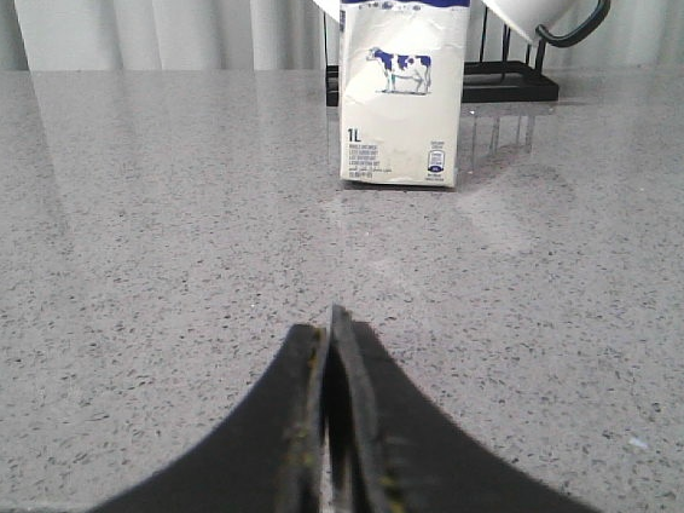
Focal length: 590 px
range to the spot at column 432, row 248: 32 cm
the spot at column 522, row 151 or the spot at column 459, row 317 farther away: The spot at column 522, row 151
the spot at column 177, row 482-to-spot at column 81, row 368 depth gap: 17 cm
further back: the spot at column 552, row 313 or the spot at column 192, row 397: The spot at column 552, row 313
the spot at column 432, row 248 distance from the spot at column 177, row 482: 26 cm
